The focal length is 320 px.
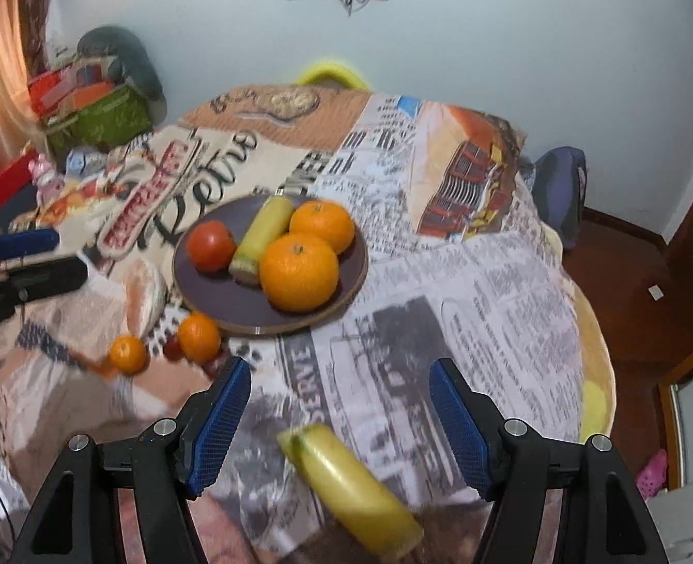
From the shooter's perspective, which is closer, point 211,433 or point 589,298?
point 211,433

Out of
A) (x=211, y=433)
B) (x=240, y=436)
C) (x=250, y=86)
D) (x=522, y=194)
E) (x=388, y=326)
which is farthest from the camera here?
(x=250, y=86)

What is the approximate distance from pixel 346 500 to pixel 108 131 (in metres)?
1.674

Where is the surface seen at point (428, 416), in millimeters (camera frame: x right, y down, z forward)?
(62, 101, 220)

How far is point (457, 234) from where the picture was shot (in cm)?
35.4

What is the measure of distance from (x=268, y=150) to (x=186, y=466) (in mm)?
498

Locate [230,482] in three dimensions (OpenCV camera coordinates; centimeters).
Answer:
(-8.0, 13.9, 18.0)

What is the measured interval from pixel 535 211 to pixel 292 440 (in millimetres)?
480

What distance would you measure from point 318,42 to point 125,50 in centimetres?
93.4

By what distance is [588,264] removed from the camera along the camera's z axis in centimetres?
119.4

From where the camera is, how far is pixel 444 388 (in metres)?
0.099

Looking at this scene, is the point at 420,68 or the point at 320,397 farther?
the point at 420,68

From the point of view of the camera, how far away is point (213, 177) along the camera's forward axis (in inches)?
16.58

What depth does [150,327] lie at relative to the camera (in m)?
0.253

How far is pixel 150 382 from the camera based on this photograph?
0.220 m

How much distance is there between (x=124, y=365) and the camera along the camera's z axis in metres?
0.213

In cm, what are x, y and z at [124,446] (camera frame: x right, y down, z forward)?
(-5.9, 4.4, 6.2)

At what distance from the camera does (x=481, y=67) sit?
3.258 feet

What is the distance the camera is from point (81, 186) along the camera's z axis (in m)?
0.355

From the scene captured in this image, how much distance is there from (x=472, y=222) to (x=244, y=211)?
0.904 feet

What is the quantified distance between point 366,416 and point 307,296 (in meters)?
0.102

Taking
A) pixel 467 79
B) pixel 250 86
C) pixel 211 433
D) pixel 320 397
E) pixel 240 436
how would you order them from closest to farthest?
pixel 211 433 < pixel 240 436 < pixel 320 397 < pixel 250 86 < pixel 467 79

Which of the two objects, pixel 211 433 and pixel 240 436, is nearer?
pixel 211 433
